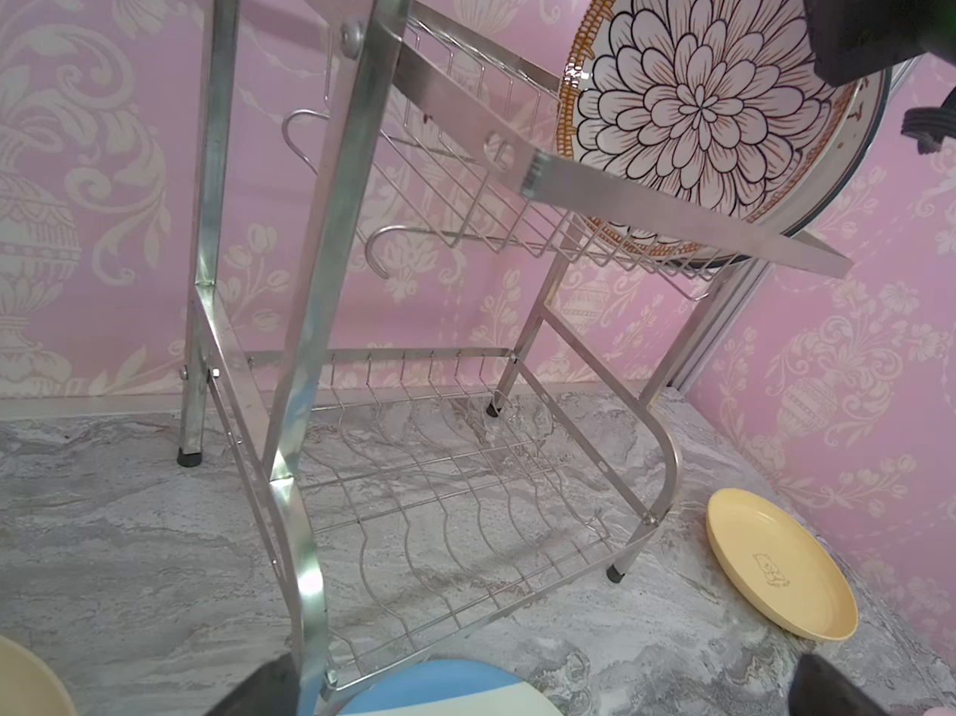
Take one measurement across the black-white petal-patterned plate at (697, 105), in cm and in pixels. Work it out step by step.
Real span ≈ 20.3 cm
Edge pixels: (584, 20), (874, 124)
Span in the image = sqrt((874 - 584)^2 + (124 - 20)^2) = 308 px
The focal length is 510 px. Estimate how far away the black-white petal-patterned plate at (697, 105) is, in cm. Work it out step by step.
Depth = focal length * real span / span in the image = 510 * 20.3 / 308 = 33.6 cm
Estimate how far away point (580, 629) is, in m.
0.439
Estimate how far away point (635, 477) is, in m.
0.656
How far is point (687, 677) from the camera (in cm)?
45.1
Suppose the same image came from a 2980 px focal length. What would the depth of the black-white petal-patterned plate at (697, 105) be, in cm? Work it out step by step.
Depth = focal length * real span / span in the image = 2980 * 20.3 / 308 = 196.4 cm
